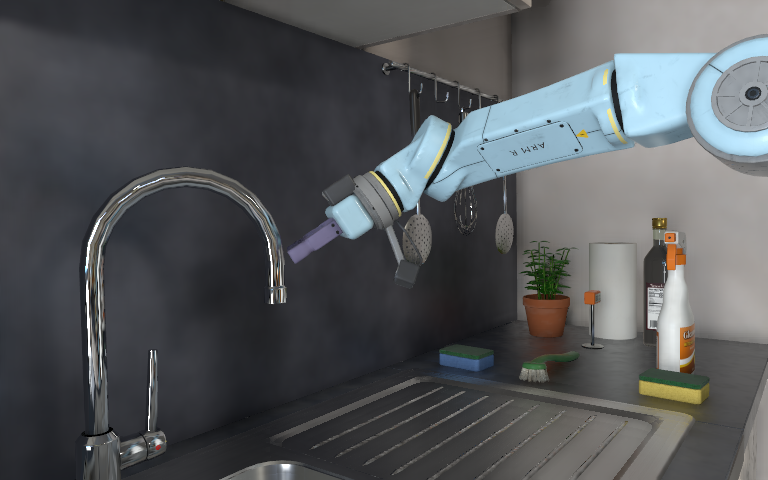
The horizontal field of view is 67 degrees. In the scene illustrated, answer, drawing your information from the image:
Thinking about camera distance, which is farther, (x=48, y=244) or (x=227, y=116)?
(x=227, y=116)

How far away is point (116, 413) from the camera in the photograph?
728 mm

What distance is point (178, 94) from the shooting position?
2.603ft

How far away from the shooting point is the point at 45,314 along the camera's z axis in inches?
25.98

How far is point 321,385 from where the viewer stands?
3.373 feet

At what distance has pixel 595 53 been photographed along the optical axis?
60.39 inches

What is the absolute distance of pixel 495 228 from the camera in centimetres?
157.4

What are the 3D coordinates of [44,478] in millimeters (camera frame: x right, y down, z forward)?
(-384, 269, 661)

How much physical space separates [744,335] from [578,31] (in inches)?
34.01

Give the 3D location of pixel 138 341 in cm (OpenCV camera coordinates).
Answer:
(-31.5, 13.0, 75.0)

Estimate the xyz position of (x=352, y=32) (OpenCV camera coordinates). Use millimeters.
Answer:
(-54, -356, 1005)

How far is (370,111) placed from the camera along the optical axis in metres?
1.132

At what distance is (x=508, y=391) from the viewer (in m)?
1.003

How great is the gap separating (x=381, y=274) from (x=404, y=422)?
1.180ft

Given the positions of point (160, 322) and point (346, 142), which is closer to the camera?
point (160, 322)

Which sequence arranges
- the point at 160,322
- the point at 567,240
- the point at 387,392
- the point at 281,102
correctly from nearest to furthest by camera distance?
the point at 160,322
the point at 281,102
the point at 387,392
the point at 567,240

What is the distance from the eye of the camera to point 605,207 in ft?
5.035

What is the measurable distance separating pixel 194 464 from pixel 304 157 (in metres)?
0.505

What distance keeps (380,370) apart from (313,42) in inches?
24.70

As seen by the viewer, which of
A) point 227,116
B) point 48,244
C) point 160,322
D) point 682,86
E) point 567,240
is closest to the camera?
point 682,86

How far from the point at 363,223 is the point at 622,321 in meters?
0.985

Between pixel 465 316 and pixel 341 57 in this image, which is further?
pixel 465 316

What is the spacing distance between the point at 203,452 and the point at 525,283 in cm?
113.0
